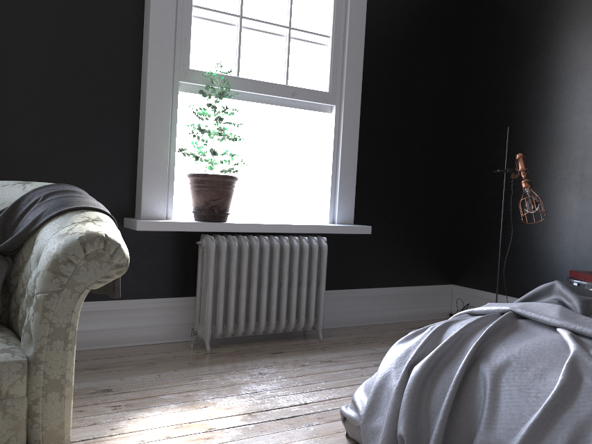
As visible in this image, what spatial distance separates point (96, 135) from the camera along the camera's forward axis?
424cm

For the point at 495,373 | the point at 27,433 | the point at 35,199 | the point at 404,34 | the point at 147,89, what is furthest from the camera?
the point at 404,34

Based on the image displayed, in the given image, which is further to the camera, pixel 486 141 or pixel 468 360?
pixel 486 141

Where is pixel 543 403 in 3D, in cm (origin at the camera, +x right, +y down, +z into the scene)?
(84, 62, 208)

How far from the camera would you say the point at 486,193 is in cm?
580

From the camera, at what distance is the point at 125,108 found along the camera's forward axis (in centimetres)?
433

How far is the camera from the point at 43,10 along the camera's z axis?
158 inches

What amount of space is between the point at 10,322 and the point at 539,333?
2448 millimetres

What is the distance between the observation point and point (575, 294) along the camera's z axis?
8.80ft

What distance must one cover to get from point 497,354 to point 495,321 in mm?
195

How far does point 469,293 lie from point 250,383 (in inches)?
117

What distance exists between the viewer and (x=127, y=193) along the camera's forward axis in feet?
14.4

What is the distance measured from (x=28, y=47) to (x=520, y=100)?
4.02 m

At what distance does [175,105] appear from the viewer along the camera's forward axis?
4402 mm

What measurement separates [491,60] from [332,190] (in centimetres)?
210

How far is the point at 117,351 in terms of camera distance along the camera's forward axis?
4264 millimetres

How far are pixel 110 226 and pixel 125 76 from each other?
1824 millimetres

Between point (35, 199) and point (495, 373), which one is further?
point (35, 199)

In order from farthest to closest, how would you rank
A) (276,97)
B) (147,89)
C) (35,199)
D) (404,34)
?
(404,34), (276,97), (147,89), (35,199)

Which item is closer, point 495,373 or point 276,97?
point 495,373

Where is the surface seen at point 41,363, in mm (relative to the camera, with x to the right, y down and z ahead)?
(-1044, 582, 2567)

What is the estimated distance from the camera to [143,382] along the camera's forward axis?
3.64 m

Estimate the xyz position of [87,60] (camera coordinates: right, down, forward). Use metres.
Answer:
(-1.40, -1.08, 4.18)
